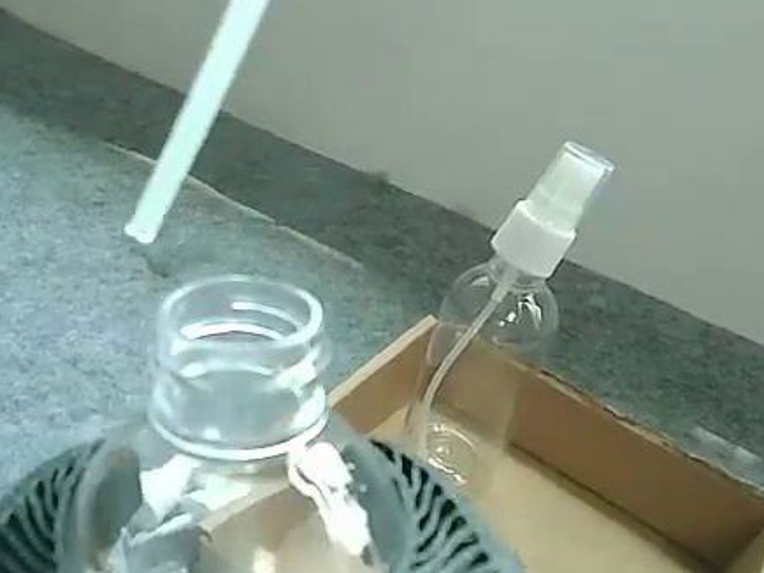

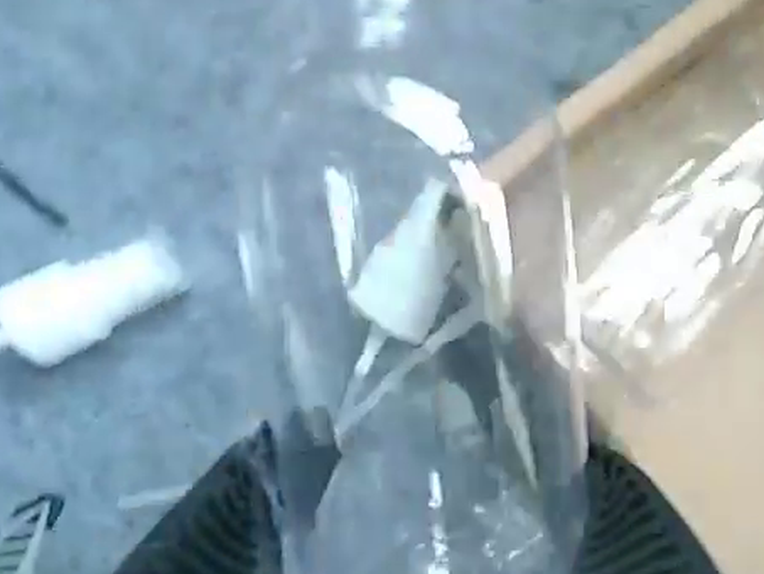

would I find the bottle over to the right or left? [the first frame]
Right.

